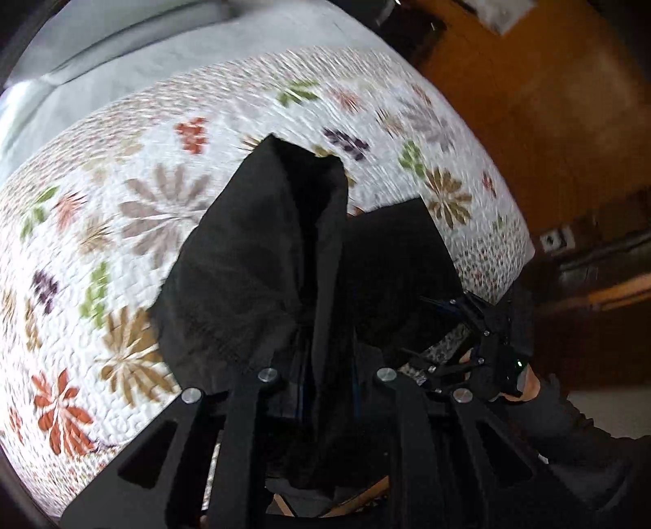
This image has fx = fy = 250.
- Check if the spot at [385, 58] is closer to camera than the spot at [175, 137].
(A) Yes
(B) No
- (B)
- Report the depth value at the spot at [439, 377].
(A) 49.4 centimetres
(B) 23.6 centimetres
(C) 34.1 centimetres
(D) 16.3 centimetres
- (B)
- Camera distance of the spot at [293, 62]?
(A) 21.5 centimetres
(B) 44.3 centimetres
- (B)
